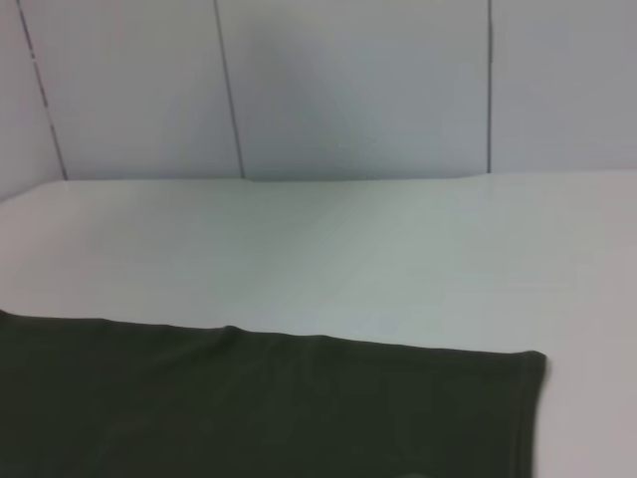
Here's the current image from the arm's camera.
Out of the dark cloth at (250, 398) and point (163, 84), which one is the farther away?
Point (163, 84), by depth.

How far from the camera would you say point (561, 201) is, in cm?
74.2 cm from the camera.

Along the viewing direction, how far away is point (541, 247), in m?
Estimated at 0.631 m.

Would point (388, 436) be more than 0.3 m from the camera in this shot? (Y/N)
Y

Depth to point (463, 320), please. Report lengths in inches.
Looks like 20.1 in.

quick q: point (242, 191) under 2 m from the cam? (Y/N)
Y

